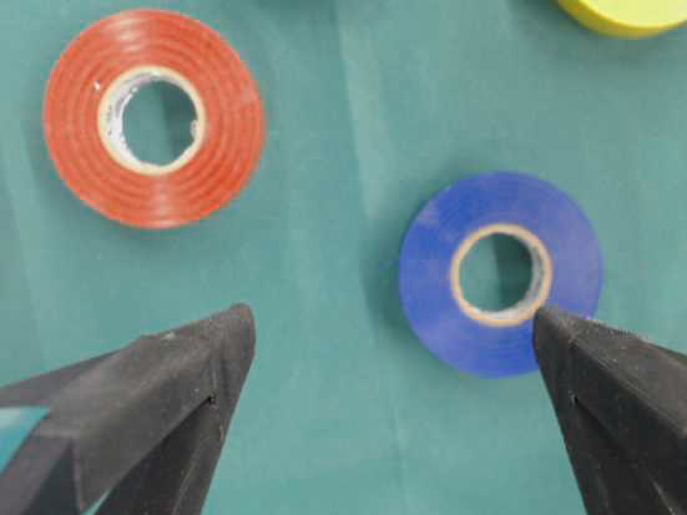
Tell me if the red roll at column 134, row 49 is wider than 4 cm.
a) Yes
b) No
a)
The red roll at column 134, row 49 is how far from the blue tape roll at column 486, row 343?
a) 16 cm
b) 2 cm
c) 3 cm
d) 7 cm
a)
